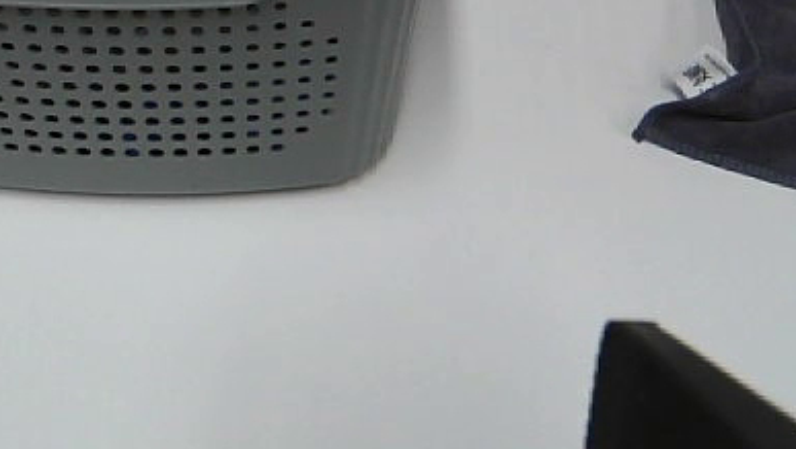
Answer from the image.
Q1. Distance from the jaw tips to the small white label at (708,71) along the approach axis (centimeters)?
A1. Around 37.0 centimeters.

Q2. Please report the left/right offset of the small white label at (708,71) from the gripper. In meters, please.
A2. 0.215 meters right.

